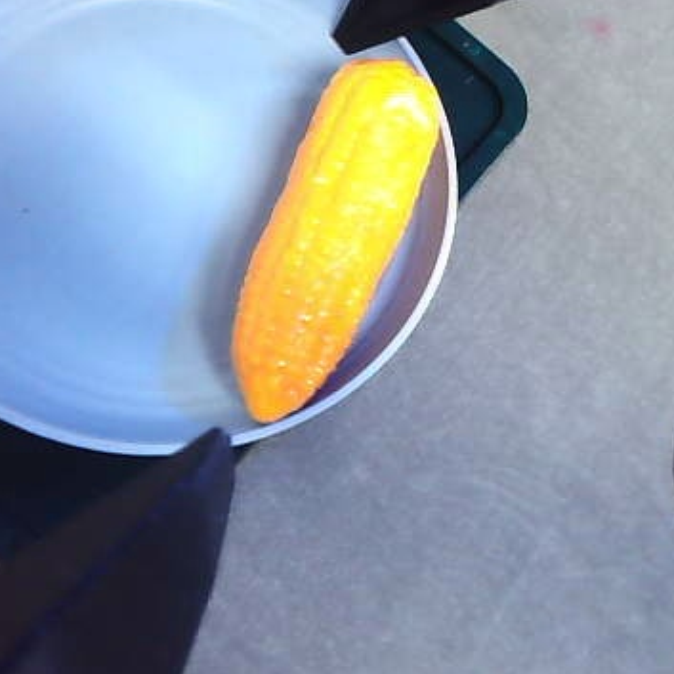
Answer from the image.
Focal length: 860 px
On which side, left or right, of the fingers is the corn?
Left.

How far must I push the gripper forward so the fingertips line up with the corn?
About 169 mm.

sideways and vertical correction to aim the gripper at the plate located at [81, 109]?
Left by 143 mm, up by 2 mm.

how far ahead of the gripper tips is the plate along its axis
About 221 mm.

